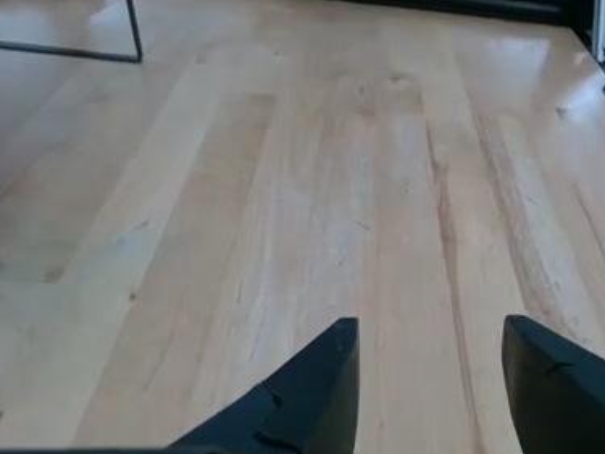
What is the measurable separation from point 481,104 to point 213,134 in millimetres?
264

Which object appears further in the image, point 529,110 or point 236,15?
point 236,15

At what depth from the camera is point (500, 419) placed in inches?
10.09

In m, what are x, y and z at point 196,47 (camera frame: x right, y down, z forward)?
(-0.110, -0.189, 0.579)

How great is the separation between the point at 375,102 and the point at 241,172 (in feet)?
0.550

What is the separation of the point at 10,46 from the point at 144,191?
28.3cm

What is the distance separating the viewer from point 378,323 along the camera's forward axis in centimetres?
30.3

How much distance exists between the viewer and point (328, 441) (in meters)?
0.073

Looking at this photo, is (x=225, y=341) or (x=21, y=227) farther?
(x=21, y=227)

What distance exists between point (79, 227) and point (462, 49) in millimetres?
472

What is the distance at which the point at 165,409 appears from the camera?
0.264m

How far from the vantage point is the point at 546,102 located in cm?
52.1

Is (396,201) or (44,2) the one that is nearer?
(396,201)

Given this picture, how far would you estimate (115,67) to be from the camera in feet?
1.763

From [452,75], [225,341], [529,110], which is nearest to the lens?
[225,341]

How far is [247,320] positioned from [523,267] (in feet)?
0.611

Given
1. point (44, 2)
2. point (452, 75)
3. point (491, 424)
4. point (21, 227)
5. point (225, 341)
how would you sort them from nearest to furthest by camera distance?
point (491, 424)
point (225, 341)
point (21, 227)
point (452, 75)
point (44, 2)

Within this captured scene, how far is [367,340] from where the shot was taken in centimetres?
29.5

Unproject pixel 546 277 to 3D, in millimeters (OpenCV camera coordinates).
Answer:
(165, 34, 333)

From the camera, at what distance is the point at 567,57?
2.031 feet

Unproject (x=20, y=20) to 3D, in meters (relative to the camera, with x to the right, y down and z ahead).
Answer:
(-0.296, -0.219, 0.608)

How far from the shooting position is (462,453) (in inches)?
9.59

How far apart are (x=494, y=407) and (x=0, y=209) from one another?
0.337m
